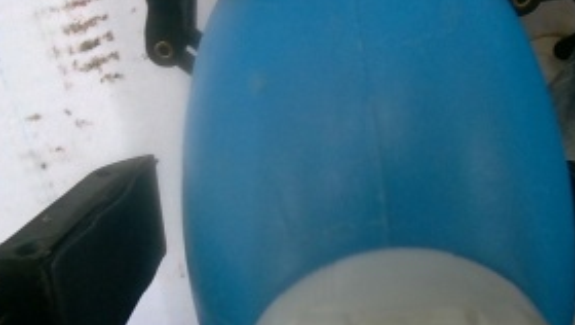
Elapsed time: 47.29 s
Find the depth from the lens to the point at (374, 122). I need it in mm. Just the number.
64
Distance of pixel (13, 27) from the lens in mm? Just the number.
272
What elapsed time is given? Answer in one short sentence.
The elapsed time is 47.29 s.
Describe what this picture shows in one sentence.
A close-up of a large, smooth blue rounded object with a pale whitish curved shape at the bottom, dark gripper-like parts at the edges and a white surface with brownish marks behind.
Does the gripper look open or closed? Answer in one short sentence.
I can't tell for sure, because only parts of the dark pieces at the edges are in view.
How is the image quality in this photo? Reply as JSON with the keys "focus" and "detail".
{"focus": "soft, somewhat blurry", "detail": "low"}
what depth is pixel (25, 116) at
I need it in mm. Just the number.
287
